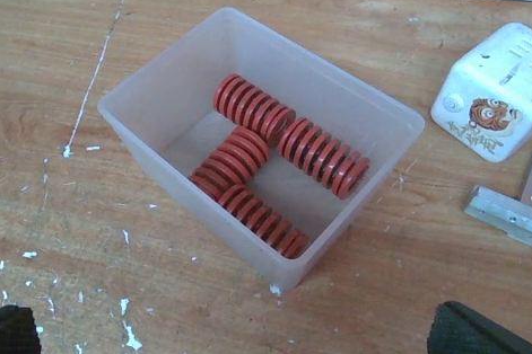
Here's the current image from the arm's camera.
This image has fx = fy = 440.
Looking at the gripper, is the translucent plastic box near [160, 113] off to its left or its right? Use a full sentence.
To grasp the translucent plastic box near [160, 113], the jaws have to slide left.
What side-to-side motion aligns the claw with the large red spring near [244, 103]? Use a full sentence.
To be in line with the large red spring near [244, 103], the fingertips should slide 0.5 cm to the right.
How far is the large red spring near [244, 103] beyond where the jaws currently end, along the gripper axis? Use a full sentence.
To be level with the large red spring near [244, 103], the gripper must still advance 20.8 cm.
